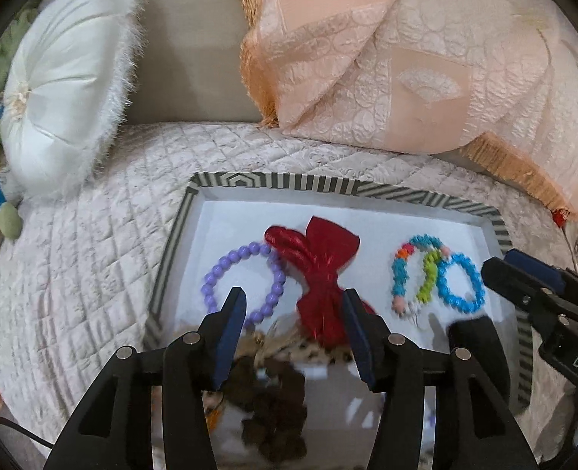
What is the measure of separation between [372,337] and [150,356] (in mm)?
84

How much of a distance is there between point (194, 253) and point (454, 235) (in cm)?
26.0

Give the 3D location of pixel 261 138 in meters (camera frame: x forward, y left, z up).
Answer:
(0.284, 0.035, 0.125)

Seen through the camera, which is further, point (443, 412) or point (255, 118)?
point (255, 118)

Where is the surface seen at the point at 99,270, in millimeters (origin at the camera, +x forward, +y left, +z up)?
(184, 196, -36)

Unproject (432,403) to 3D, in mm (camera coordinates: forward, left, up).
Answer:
(126, -115, -136)

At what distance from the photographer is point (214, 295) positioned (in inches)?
6.85

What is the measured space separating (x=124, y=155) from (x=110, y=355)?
273 mm

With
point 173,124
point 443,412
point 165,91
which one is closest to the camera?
point 443,412

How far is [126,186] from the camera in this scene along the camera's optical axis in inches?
9.45

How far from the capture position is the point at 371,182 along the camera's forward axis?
0.191m

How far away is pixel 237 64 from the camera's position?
253 mm

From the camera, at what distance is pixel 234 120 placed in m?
0.326

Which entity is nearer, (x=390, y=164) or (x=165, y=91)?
(x=390, y=164)

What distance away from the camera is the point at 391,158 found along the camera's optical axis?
26.9cm

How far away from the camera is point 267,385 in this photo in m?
0.132

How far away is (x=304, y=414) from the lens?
0.392 feet

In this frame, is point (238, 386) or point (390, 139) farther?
point (390, 139)

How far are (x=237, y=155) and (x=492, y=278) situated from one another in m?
0.272

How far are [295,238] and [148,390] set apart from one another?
129 mm

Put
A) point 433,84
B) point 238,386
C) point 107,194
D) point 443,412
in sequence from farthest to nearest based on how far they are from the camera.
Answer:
1. point 107,194
2. point 433,84
3. point 238,386
4. point 443,412

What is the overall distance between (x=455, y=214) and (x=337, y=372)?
19.9 centimetres

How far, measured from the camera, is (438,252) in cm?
18.8
